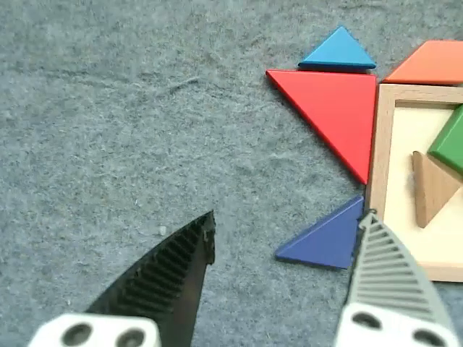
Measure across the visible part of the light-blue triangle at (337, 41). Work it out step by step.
True size ~ 2.3 cm
Edges: (337, 66), (338, 28)
Size in the image = sqrt((338 - 337)**2 + (66 - 28)**2) = 38 px
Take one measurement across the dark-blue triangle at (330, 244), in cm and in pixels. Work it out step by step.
True size ~ 3.4 cm
Edges: (316, 222), (346, 268)
Size in the image = sqrt((346 - 316)**2 + (268 - 222)**2) = 55 px
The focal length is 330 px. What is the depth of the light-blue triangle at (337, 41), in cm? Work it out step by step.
Depth = focal length * true size / size in the image = 330 * 2.3 / 38 = 20.0 cm
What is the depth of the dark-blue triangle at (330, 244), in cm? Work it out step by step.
Depth = focal length * true size / size in the image = 330 * 3.4 / 55 = 20.4 cm
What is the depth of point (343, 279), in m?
0.218
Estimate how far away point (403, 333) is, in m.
0.068
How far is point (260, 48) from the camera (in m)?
0.213
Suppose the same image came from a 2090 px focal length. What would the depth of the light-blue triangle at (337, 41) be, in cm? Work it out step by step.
Depth = focal length * true size / size in the image = 2090 * 2.3 / 38 = 126.5 cm
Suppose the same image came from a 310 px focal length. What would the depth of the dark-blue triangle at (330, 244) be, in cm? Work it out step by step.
Depth = focal length * true size / size in the image = 310 * 3.4 / 55 = 19.2 cm
